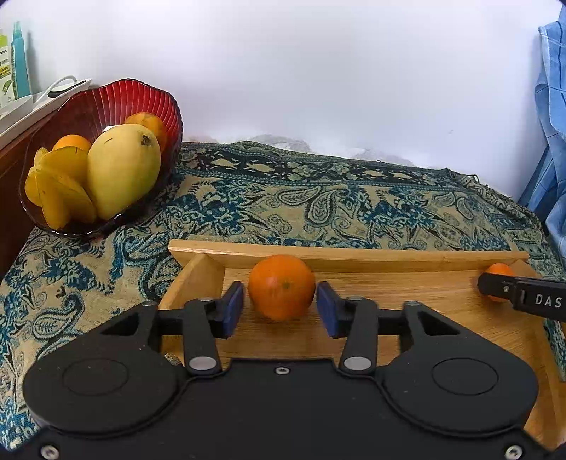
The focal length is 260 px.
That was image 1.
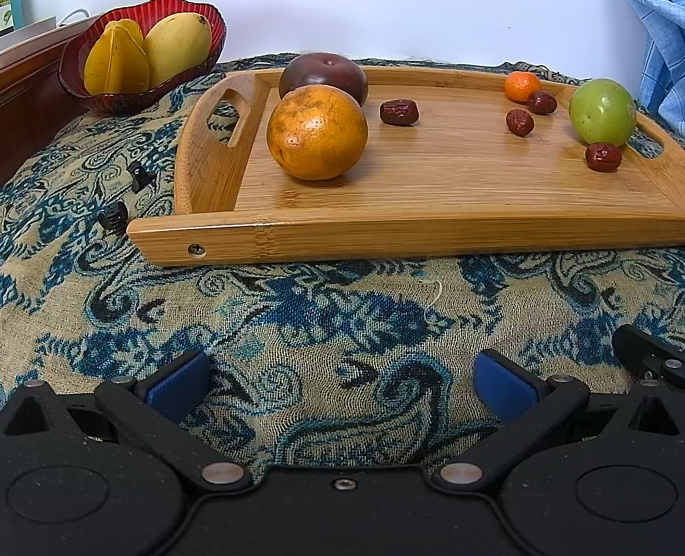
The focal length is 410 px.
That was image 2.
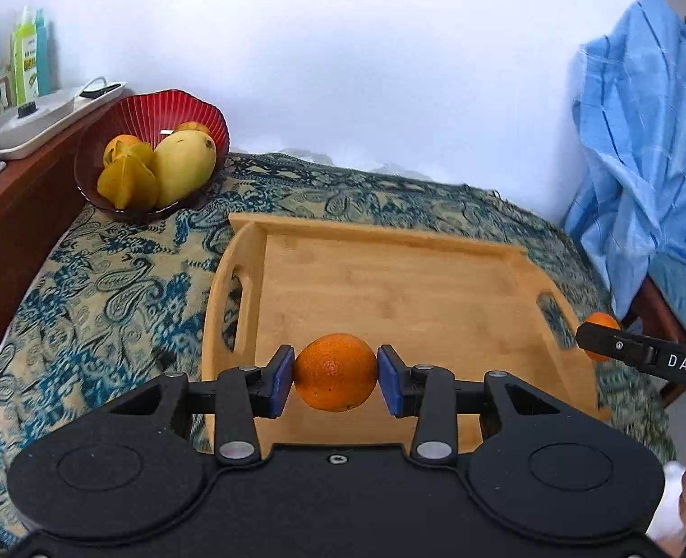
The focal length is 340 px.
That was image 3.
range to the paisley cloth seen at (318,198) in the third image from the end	28.6 centimeters
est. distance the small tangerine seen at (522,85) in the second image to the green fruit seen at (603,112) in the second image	10.0 centimeters
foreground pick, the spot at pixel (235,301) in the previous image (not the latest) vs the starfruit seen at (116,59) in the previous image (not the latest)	the spot at pixel (235,301) in the previous image (not the latest)
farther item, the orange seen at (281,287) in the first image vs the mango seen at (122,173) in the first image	the mango
